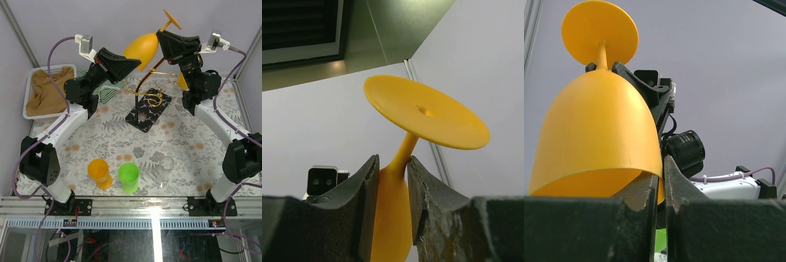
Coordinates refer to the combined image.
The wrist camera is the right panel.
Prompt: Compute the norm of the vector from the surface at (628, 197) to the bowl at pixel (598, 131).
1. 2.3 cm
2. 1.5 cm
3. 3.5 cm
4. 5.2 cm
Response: 4

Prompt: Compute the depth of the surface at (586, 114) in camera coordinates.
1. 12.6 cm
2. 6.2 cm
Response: 1

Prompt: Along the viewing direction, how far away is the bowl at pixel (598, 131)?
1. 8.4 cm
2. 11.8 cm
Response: 2

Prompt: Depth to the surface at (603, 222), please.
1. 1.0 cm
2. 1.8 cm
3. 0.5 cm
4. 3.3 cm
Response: 4

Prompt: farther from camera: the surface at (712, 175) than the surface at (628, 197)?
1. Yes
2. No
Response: 1

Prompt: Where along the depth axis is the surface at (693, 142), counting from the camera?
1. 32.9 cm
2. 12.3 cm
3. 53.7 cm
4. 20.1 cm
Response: 1

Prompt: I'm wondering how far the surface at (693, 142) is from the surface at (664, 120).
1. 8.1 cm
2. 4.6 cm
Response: 1

